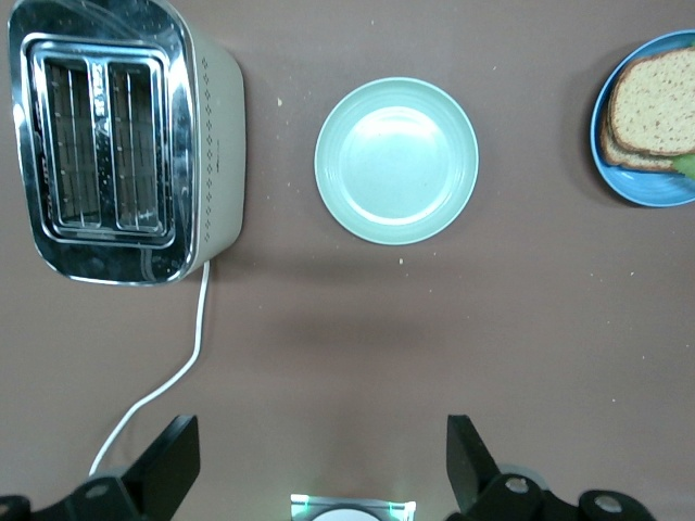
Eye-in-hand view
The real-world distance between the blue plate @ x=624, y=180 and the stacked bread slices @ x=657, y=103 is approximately 9.4cm.
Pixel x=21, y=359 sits 60.8cm from the camera.
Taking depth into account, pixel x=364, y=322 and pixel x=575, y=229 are 30.6cm apart.
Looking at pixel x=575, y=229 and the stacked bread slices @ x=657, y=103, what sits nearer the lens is the stacked bread slices @ x=657, y=103.
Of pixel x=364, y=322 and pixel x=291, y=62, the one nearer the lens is pixel x=291, y=62.
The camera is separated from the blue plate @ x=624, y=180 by 52.7cm.
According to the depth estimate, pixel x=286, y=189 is 54.3cm from the camera.
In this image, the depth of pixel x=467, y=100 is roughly 51.4cm.
